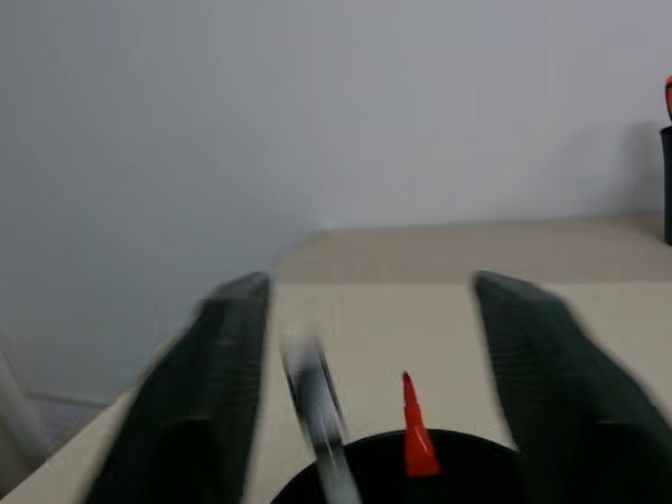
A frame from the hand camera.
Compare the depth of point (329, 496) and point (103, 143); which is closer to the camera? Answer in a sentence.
Of point (329, 496) and point (103, 143), the shallower in depth is point (329, 496).

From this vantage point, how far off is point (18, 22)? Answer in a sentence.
The estimated depth of point (18, 22) from the camera is 30.5 inches.

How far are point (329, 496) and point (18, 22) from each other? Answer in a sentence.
The vector from point (329, 496) to point (18, 22) has a length of 38.6 inches.

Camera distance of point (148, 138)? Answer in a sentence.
Relative to the camera, point (148, 138) sits at a depth of 30.7 inches.

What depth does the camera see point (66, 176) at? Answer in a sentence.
Point (66, 176) sits 34.3 inches from the camera.

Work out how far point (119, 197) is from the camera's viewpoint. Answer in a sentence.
In this image, the depth of point (119, 197) is roughly 33.0 inches.

